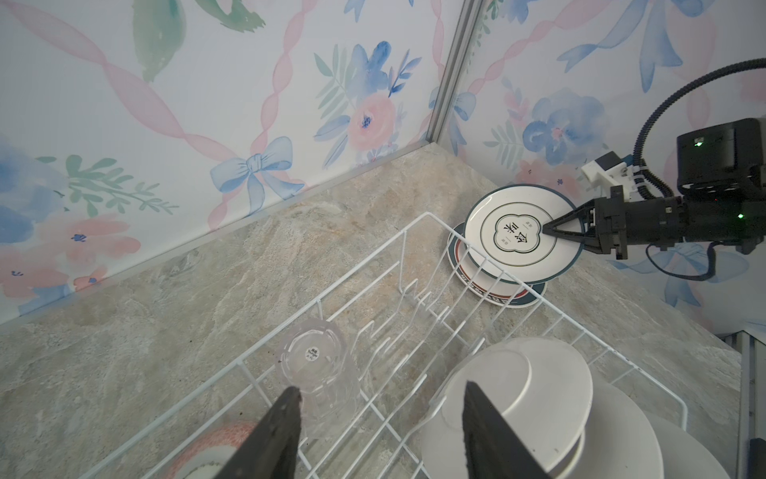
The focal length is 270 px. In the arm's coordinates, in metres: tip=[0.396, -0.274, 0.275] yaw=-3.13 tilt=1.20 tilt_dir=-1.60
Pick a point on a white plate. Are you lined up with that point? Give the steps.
White plate: at (690, 461)
Spot straight below the gripper: (345, 470)
Offset right in the image: about 0.246 m
Offset up in the image: about -0.006 m (measured in the arm's xy plane; from this camera angle, the point appears above the landing spot)
Image right, in the arm's axes = (cos(yaw), sin(yaw)) = (cos(-3.13), sin(-3.13)) = (-1.000, -0.012)
Image up, in the arm's axes = (-sin(yaw), cos(yaw)) = (0.012, -1.000)
Move = offset right * image right + offset up * image up = 0.246 * (-1.000, -0.012) + (-0.006) * (0.012, -1.000) = (-0.246, 0.003) m
New position = tip + move = (0.396, -0.274) + (-0.246, 0.003) = (0.150, -0.271) m
Distance to move = sqrt((-0.246)^2 + 0.003^2) = 0.246 m
Lined up (within 0.02 m)? 0.246 >= 0.02, so no
